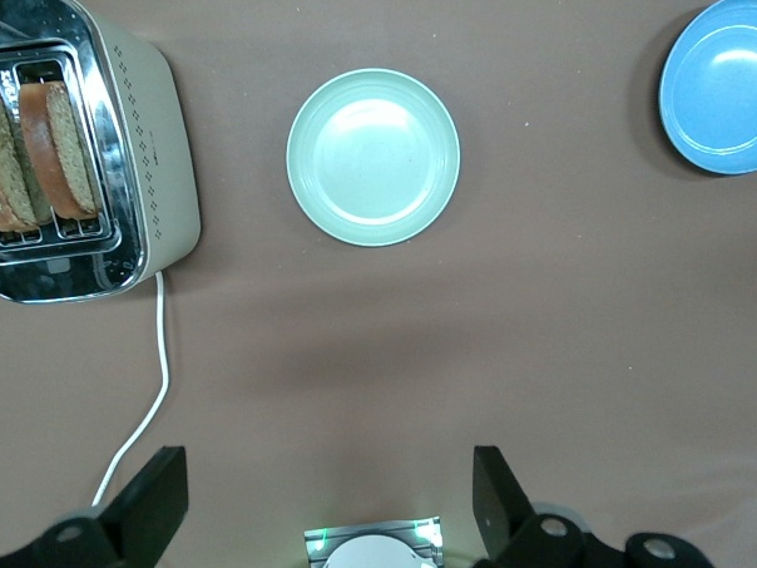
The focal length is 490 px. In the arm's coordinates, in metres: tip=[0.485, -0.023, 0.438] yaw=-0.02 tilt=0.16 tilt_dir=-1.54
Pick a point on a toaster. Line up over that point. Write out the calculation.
Toaster: pixel (23, 35)
Where the gripper would land: (349, 234)
Offset right in the image: about -0.244 m
Offset up in the image: about 0.191 m
Image right, in the arm's axes = (cos(yaw), sin(yaw)) = (cos(-0.02), sin(-0.02)) = (1.000, -0.020)
Image up, in the arm's axes = (-sin(yaw), cos(yaw)) = (0.020, 1.000)
Move = offset right * image right + offset up * image up = -0.244 * (1.000, -0.020) + 0.191 * (0.020, 1.000) = (-0.240, 0.196) m
Goal = tip + move = (0.485, -0.023) + (-0.240, 0.196) = (0.245, 0.173) m
Length of the move = sqrt((-0.240)^2 + 0.196^2) = 0.310 m
Lined up to begin with (within 0.02 m)? 0.310 >= 0.02, so no
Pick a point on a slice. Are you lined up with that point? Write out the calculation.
Slice: pixel (53, 144)
Where the gripper would land: (349, 234)
Offset right in the image: about -0.212 m
Offset up in the image: about 0.109 m
Image right, in the arm's axes = (cos(yaw), sin(yaw)) = (cos(-0.02), sin(-0.02)) = (1.000, -0.020)
Image up, in the arm's axes = (-sin(yaw), cos(yaw)) = (0.020, 1.000)
Move = offset right * image right + offset up * image up = -0.212 * (1.000, -0.020) + 0.109 * (0.020, 1.000) = (-0.210, 0.113) m
Goal = tip + move = (0.485, -0.023) + (-0.210, 0.113) = (0.275, 0.090) m
Length of the move = sqrt((-0.210)^2 + 0.113^2) = 0.238 m
Lined up (within 0.02 m)? 0.238 >= 0.02, so no
